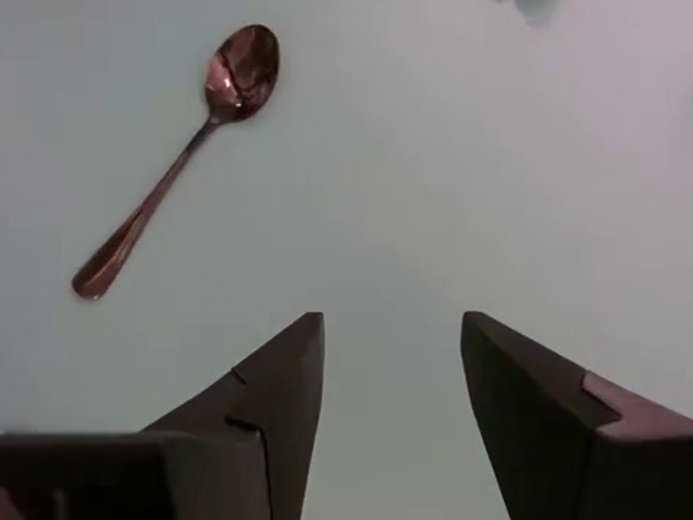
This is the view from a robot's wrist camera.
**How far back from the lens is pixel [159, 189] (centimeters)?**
25.3 cm

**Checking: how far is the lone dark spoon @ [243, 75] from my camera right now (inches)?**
10.5 in

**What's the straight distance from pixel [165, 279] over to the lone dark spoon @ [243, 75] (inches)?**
4.8 in

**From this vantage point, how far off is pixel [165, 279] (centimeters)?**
24.5 cm

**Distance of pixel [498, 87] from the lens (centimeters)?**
28.7 cm

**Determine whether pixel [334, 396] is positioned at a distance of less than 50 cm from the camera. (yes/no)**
Yes

